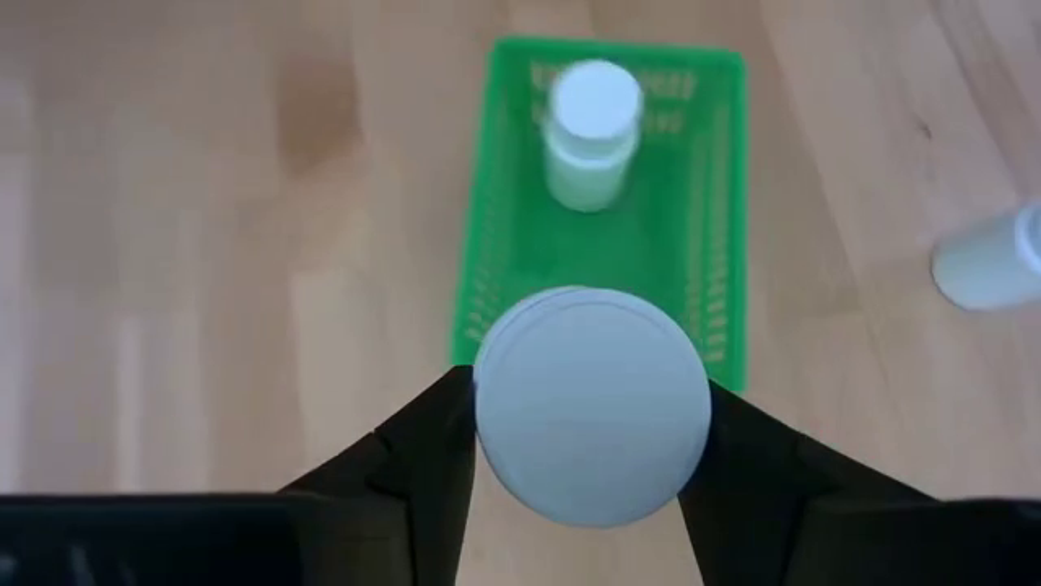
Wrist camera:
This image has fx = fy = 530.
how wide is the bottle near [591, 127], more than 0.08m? No.
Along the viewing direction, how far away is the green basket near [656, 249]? About 0.267m.
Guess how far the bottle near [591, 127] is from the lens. About 0.202m.
